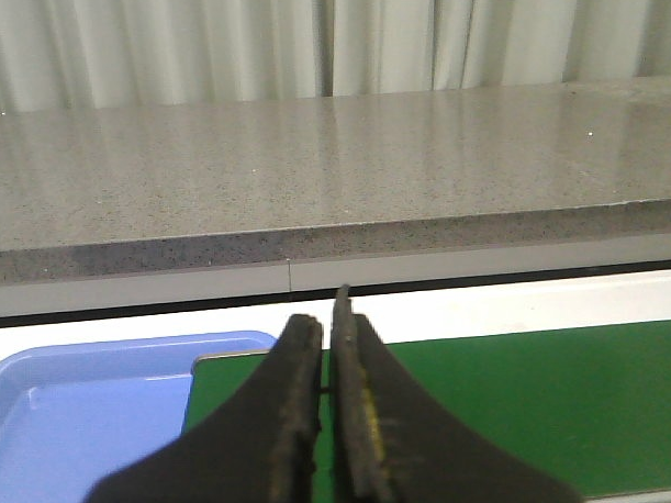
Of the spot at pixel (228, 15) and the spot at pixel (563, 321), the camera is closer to the spot at pixel (563, 321).
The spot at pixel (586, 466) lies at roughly 0.333 metres from the camera.
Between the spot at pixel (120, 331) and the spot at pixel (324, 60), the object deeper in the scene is the spot at pixel (324, 60).
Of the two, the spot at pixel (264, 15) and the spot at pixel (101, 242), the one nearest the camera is the spot at pixel (101, 242).
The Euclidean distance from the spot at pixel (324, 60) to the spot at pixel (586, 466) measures 0.946 metres.
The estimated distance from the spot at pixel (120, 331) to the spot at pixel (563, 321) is 0.469 metres.
